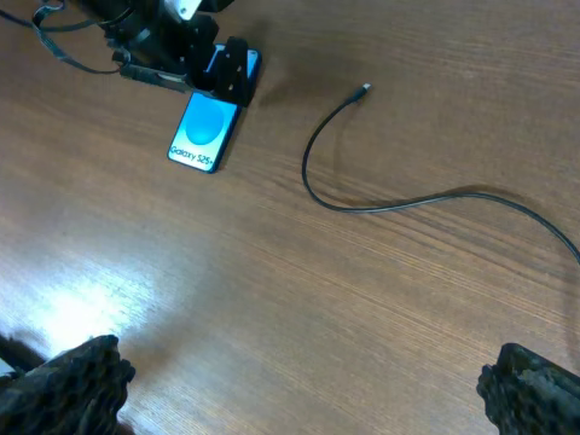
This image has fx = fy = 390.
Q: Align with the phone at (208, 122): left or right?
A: left
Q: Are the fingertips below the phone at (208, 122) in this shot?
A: yes
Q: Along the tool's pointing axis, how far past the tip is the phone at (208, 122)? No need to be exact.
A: ~40 cm
